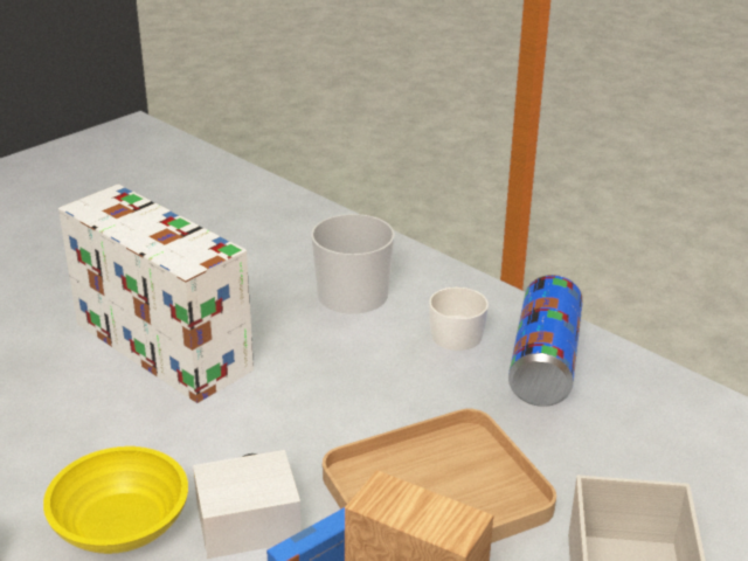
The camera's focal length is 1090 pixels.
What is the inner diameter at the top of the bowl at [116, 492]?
9.1 cm
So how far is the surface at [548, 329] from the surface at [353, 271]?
19.1 cm
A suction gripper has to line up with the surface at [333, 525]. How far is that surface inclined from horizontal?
1°
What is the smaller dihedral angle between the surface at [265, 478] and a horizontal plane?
0°
